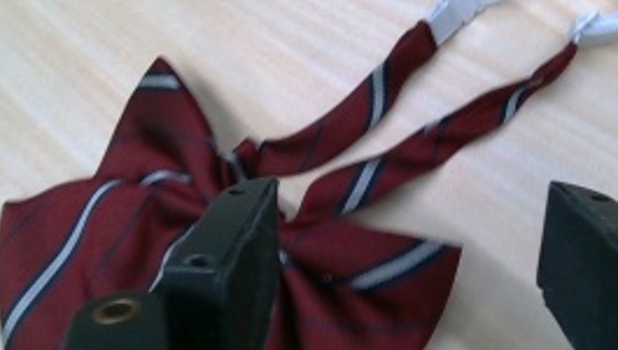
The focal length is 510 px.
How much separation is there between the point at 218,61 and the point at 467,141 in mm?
99

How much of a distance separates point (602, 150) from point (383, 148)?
0.234ft

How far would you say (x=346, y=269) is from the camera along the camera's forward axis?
151mm

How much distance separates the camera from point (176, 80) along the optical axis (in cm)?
18.7

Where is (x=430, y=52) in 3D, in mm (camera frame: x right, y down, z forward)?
(44, -44, 177)

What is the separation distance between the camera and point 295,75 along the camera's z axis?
189 millimetres

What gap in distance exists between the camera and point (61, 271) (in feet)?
0.58

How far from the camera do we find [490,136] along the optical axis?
165 millimetres

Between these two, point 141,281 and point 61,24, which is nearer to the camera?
point 141,281

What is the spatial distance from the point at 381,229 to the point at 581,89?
8.4 centimetres

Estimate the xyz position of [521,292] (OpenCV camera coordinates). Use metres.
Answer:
(0.065, 0.036, 0.148)

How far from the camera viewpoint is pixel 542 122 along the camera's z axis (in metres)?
0.16

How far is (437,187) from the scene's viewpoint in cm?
16.4

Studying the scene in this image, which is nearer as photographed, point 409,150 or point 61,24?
point 409,150

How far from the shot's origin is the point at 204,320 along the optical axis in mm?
71

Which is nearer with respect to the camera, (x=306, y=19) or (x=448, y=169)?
(x=448, y=169)

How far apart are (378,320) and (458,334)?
0.081 feet
